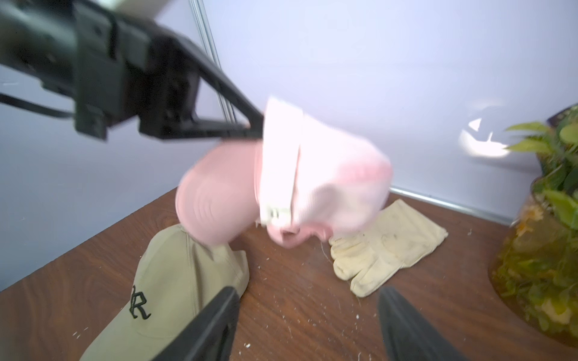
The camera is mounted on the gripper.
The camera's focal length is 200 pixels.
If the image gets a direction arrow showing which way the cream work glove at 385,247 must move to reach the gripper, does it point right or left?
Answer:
Left.
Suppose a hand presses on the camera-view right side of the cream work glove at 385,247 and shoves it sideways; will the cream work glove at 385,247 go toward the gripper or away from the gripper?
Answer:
Toward the gripper.
